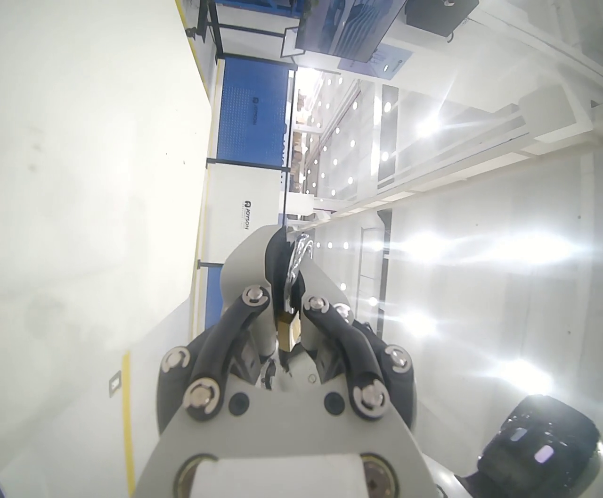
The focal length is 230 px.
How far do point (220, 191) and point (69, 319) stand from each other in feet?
10.426

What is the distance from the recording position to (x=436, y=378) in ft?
14.262

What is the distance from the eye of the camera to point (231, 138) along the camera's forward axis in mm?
3150

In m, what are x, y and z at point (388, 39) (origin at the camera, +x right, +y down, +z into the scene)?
(1.214, -2.653, 2.689)

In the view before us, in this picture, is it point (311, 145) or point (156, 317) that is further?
point (311, 145)

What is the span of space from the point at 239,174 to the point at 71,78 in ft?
10.449

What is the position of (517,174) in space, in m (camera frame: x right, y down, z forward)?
(3.905, -1.291, 3.644)

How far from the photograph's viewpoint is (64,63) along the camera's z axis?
0.174m

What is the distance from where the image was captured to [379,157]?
622.0 cm

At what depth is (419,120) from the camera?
16.847 ft

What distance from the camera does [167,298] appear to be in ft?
1.733

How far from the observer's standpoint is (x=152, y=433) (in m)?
1.949

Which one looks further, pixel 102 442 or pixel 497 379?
pixel 497 379

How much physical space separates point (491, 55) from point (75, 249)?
4.876 meters

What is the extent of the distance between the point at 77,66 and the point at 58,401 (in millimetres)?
335

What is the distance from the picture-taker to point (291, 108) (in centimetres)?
323.6

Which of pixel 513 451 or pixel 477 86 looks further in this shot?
pixel 477 86
